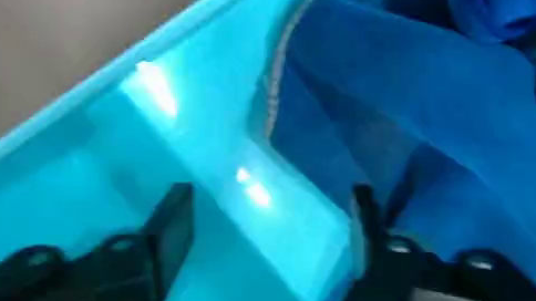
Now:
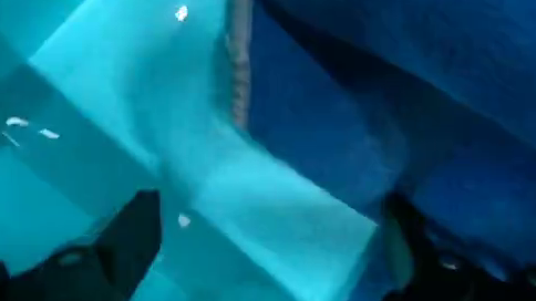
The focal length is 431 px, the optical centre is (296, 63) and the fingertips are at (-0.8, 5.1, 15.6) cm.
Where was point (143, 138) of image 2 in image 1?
[190, 145]
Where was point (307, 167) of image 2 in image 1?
[306, 167]
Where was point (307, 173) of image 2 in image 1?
[305, 171]
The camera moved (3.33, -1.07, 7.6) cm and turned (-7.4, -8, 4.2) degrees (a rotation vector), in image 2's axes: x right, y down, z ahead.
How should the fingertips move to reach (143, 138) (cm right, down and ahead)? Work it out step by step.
In image 1: (190, 145)
Lens distortion: small
Without the rotation = (190, 145) rotated by (7.4, 8, -4.2) degrees = (257, 92)
Disparity in x = 257 − 143 = 114 px
Pixels from centre = 257 − 296 = -39 px
Depth = (focal length × move right − pixels from centre × move ahead) / disparity = (431 × 3.33 − (-39) × 7.6) / 114 = (1435.23 − (-296.4)) / 114 = 1731.63 / 114 = 15.2 cm
Right of the camera = (x − centre x) × depth / focal length = (143 − 296) × 15.2 / 431 = -5.4 cm
Down from the camera = (y − centre y) × depth / focal length = (138 − 63) × 15.2 / 431 = 2.6 cm
From the fingertips = (right, down, depth) − fingertips = (-5.4, 2.6, 15.2) − (-0.8, 5.1, 15.6) = (-4.6, -2.5, -0.4) cm
Would closing now pinch that exact spot? no
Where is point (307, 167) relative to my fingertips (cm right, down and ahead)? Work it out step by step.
In image 1: (306, 167)
Lens distortion: small
Without the rotation = (306, 167) rotated by (7.4, 8, -4.2) degrees = (371, 107)
Disparity in x = 371 − 307 = 64 px
Pixels from centre = 371 − 296 = 75 px
Depth = (focal length × move right − pixels from centre × move ahead) / disparity = (431 × 3.33 − 75 × 7.6) / 64 = (1435.23 − 570) / 64 = 865.23 / 64 = 13.5 cm
Right of the camera = (x − centre x) × depth / focal length = (307 − 296) × 13.5 / 431 = 0.3 cm
Down from the camera = (y − centre y) × depth / focal length = (167 − 63) × 13.5 / 431 = 3.3 cm
From the fingertips = (right, down, depth) − fingertips = (0.3, 3.3, 13.5) − (-0.8, 5.1, 15.6) = (1.1, -1.8, -2.1) cm
Would closing now pinch that exact spot? no
